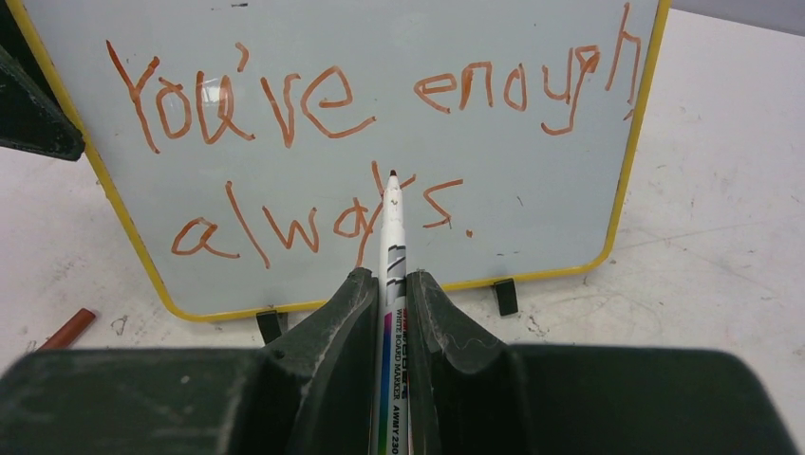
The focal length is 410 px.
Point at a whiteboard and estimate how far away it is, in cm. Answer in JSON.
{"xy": [255, 104], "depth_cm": 20.5}
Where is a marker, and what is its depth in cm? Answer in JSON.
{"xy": [389, 416], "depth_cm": 10.6}
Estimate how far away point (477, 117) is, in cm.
22.0
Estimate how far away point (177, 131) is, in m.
0.208
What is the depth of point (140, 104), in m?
0.199
